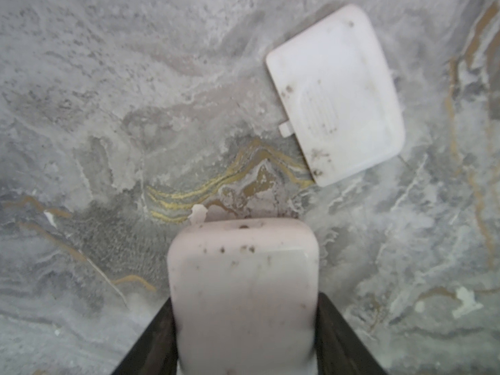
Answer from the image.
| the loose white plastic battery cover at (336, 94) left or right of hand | right |
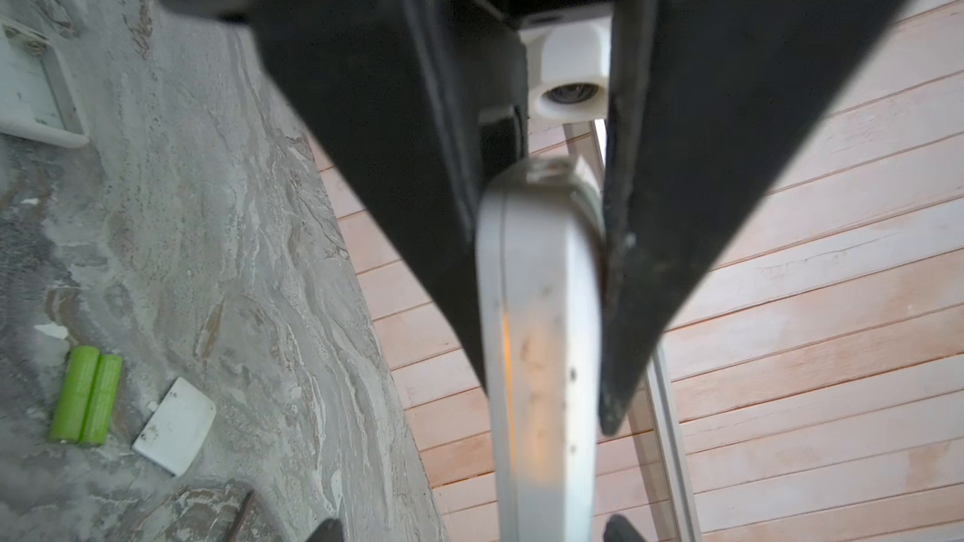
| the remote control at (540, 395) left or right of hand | right |
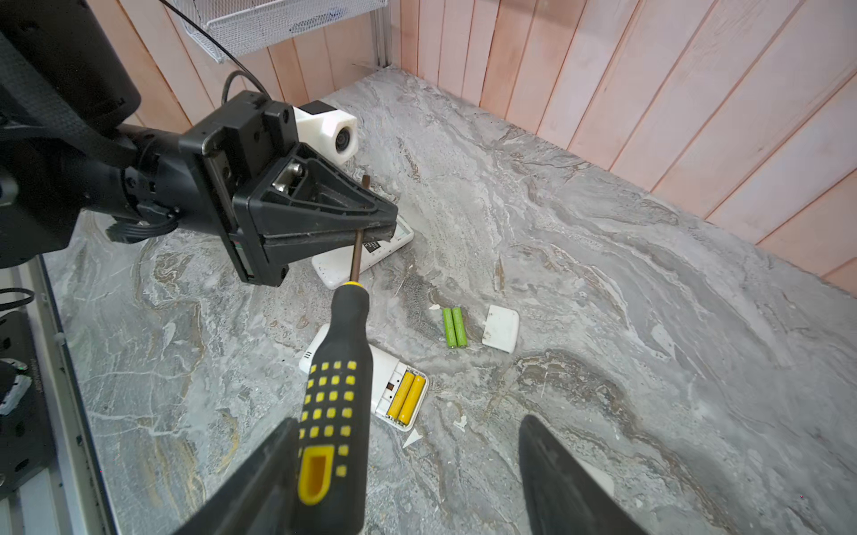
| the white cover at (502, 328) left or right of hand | right |
